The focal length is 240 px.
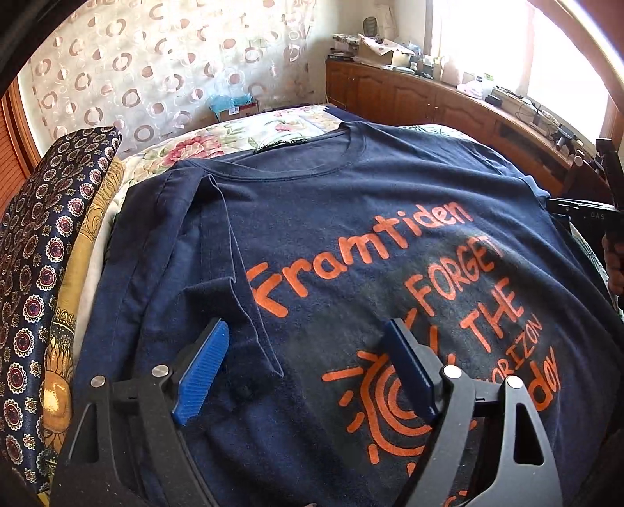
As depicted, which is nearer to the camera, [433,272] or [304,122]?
[433,272]

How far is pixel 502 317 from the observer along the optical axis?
4.25 inches

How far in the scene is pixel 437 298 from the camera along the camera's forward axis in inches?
4.70

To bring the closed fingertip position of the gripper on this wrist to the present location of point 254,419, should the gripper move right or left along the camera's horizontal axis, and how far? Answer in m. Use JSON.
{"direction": "left", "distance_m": 0.022}

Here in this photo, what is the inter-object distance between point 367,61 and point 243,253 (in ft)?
5.785

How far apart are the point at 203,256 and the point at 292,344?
77 mm

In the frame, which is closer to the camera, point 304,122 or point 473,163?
point 473,163

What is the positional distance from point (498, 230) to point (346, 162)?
0.148 meters

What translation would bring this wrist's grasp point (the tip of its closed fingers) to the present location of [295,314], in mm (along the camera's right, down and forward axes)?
(-5, -10, -14)

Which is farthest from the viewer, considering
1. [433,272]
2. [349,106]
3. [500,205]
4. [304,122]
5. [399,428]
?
[349,106]

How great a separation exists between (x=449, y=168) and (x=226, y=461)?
0.279 metres

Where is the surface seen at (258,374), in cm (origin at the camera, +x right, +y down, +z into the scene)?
(-2.1, 4.8, 9.6)

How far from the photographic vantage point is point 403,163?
0.201 meters

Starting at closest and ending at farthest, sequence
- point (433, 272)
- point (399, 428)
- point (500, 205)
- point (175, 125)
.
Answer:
1. point (399, 428)
2. point (433, 272)
3. point (500, 205)
4. point (175, 125)

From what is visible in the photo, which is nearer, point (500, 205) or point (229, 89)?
point (500, 205)

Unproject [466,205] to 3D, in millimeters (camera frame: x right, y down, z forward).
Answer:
(135, -49, 167)

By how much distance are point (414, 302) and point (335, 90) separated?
2.042m

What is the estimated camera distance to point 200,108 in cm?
132.6

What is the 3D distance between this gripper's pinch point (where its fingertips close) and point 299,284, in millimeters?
24

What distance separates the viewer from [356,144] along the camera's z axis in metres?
0.228

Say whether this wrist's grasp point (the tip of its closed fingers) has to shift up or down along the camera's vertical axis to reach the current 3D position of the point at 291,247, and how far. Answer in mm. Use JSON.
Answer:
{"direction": "up", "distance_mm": 45}

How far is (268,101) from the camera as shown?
1.514 m

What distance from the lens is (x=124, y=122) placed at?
1.083 m

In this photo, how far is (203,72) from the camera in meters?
1.149

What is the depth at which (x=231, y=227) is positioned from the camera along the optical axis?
152mm

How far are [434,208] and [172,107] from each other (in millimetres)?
1798

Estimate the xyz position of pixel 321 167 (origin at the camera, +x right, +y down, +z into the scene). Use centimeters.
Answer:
(1.3, -8.4, 19.8)
